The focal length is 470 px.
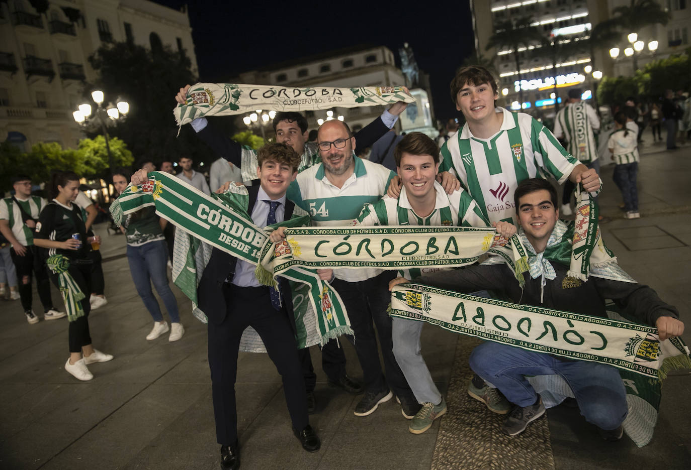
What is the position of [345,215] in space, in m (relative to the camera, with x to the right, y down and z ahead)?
(0.00, -0.14, 3.39)

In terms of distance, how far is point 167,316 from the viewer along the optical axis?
649 centimetres

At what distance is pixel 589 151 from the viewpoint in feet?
25.0

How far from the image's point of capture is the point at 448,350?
4258 millimetres

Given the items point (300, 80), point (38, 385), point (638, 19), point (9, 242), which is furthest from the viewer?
point (300, 80)

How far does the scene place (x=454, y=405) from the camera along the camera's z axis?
3.32m

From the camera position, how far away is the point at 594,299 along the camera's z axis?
2795 millimetres

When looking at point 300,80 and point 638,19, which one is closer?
point 638,19

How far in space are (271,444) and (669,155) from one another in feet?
50.3

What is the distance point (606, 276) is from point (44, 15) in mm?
45488

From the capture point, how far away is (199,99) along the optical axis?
365 centimetres

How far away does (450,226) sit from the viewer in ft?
9.83

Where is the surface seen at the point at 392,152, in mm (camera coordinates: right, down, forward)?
(533, -942, 5422)

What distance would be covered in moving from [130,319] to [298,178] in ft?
14.2

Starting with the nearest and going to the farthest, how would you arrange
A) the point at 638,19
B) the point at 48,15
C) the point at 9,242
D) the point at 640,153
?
the point at 9,242
the point at 640,153
the point at 48,15
the point at 638,19

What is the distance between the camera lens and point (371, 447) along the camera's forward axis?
2.99 m

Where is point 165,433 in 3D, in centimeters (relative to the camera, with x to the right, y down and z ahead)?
(-134, 148, 354)

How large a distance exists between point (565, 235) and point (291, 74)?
233 feet

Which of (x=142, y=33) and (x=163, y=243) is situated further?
(x=142, y=33)

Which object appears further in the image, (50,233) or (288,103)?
(50,233)

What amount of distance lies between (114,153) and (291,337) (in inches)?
979

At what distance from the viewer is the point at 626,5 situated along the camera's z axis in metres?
58.5

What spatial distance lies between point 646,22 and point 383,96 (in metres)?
57.0
